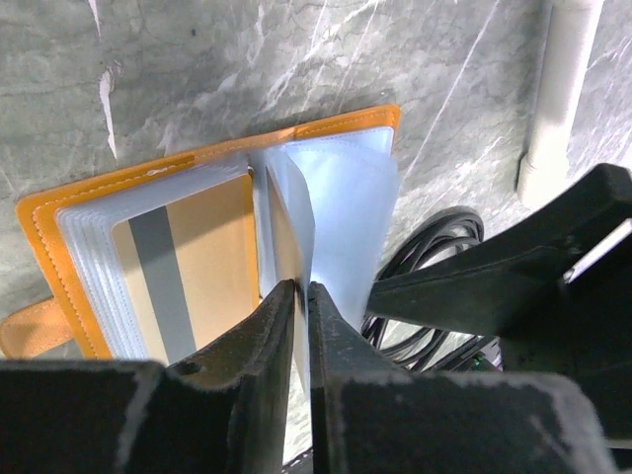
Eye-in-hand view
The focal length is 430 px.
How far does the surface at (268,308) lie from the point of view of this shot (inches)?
The surface at (268,308) sits about 4.4in away.
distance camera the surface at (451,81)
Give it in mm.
I'd estimate 233mm.
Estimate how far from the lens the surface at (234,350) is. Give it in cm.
The surface at (234,350) sits about 8.6cm away.
